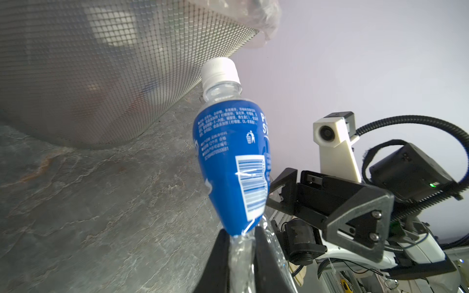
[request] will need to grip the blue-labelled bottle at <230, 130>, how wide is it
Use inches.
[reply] 1.8 in.
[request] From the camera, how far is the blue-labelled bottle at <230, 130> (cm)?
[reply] 9.1 cm.
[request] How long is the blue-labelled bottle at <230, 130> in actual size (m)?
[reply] 0.100 m.
